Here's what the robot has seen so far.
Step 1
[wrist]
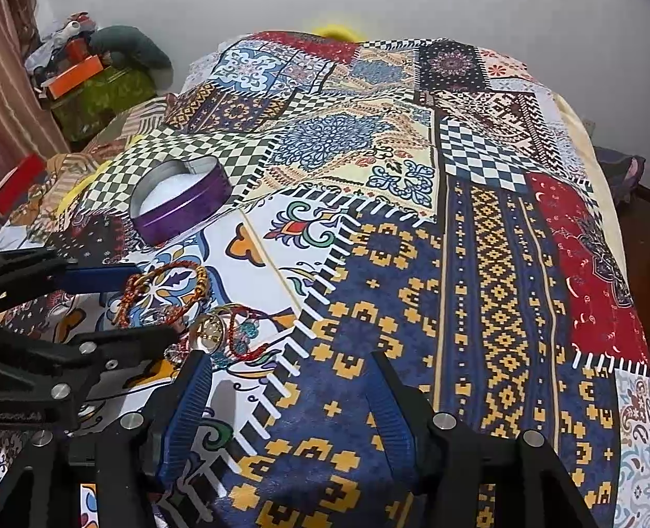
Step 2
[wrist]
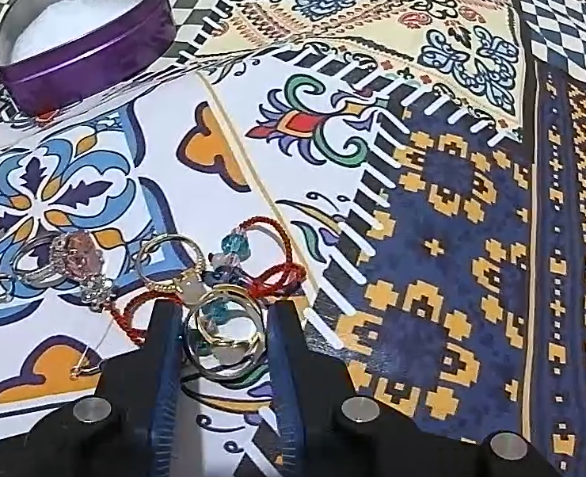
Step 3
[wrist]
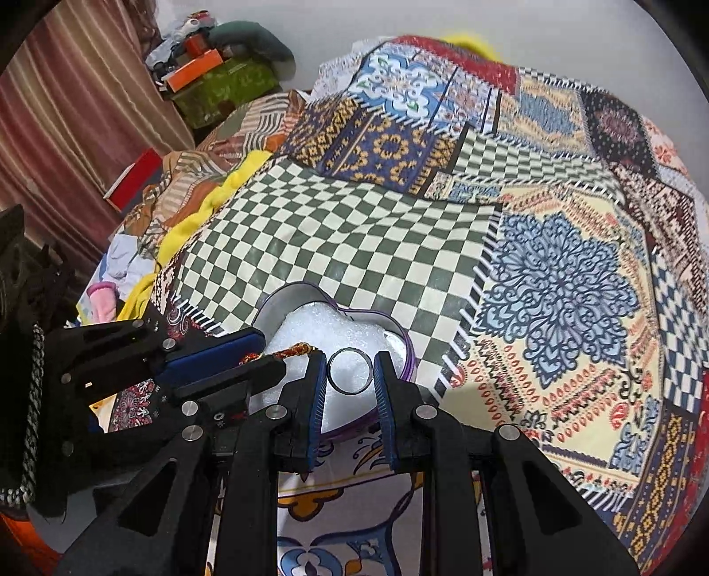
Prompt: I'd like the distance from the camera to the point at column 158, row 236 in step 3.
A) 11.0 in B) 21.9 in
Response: B)

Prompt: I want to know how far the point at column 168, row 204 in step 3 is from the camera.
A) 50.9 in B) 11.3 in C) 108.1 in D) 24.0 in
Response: D)

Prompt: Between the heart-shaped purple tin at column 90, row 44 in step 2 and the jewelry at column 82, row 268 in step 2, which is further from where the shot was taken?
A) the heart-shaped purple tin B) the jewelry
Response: A)

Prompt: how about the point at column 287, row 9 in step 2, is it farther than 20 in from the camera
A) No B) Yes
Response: A)

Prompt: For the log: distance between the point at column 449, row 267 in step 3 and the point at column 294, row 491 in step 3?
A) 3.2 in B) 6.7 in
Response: B)

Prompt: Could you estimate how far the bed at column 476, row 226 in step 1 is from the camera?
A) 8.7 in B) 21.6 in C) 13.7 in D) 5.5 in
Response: A)

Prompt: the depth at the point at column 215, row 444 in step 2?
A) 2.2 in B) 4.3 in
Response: B)

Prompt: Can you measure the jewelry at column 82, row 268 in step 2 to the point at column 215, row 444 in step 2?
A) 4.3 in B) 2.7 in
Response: B)

